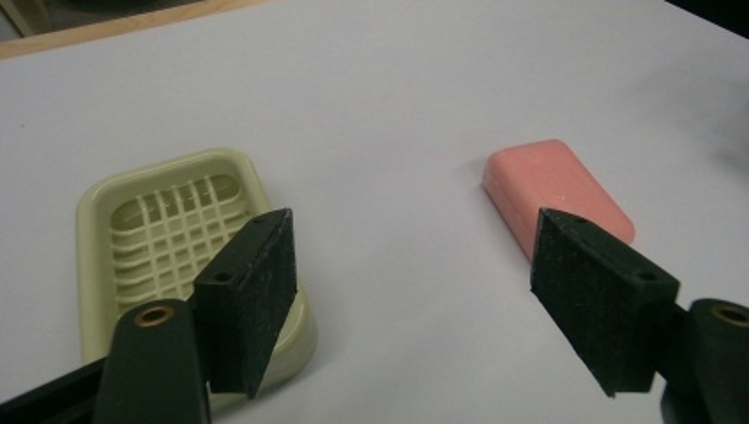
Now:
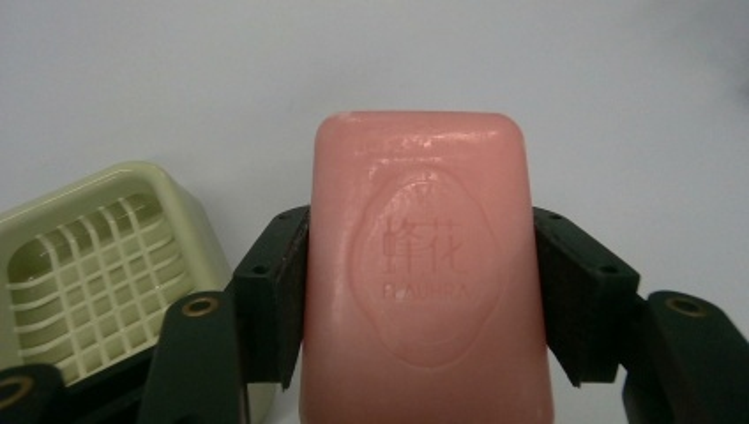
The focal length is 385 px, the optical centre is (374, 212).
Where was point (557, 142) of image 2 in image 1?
hidden
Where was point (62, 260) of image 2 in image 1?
[153, 218]
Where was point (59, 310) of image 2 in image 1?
[146, 255]
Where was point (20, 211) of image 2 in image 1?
[133, 173]
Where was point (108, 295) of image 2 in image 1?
[187, 248]
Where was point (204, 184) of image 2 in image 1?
[268, 180]
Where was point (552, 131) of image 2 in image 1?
hidden
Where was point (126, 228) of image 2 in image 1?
[206, 200]
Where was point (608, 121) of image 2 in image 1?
[602, 165]
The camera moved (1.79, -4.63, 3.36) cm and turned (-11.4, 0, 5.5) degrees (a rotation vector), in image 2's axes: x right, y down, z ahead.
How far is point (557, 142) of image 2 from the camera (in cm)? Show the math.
In image 1: hidden, so can't triangulate
Depth by eye ≈ 21.0 cm
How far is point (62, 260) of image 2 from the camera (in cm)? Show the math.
In image 1: (153, 218)
Lens distortion: small
With the camera's turn undone = (153, 218) rotated by (11.4, 0, -5.5) degrees = (148, 162)
Shift in y = 162 - 260 = -98 px
Pixels from centre = 162 - 212 = -50 px
Depth = (focal length × move down - pixels from centre × move ahead) / shift = (385 × (-4.63) - (-50) × 3.36) / (-98) = (-1782.55 - (-168)) / (-98) = -1614.55 / (-98) = 16.5 cm
